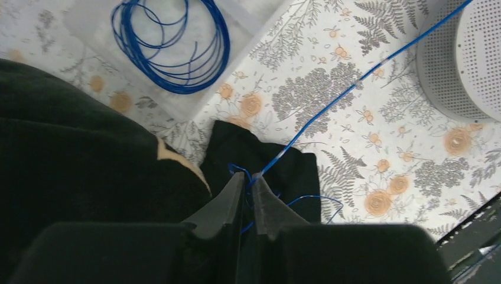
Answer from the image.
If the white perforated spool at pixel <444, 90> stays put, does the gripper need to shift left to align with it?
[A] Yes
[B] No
B
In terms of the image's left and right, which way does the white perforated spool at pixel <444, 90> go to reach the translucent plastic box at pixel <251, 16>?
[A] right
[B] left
B
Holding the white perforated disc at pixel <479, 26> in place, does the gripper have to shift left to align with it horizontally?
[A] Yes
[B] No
B
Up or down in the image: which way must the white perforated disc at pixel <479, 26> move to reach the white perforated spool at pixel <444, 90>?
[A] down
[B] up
A
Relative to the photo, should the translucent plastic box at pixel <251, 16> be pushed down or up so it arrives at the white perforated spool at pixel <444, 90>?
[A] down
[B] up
A
